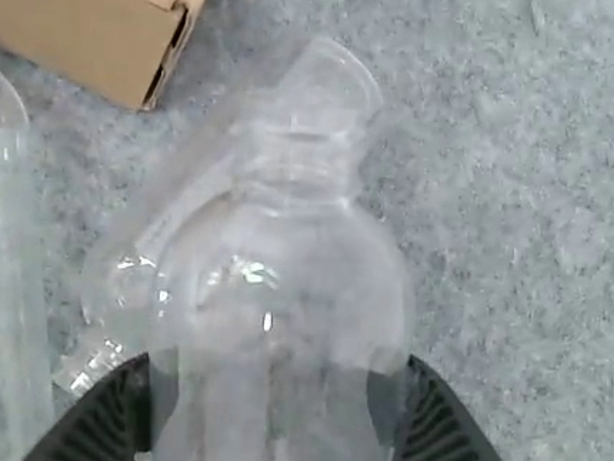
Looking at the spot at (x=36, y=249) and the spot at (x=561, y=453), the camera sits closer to the spot at (x=36, y=249).
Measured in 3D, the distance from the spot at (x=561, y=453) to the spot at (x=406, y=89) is 0.141 metres.
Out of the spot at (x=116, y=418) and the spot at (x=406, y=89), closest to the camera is the spot at (x=116, y=418).
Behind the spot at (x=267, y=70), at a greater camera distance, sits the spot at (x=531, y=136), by 0.041 metres.
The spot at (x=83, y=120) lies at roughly 0.188 metres from the camera.
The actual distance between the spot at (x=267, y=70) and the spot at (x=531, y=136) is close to 0.110 metres.
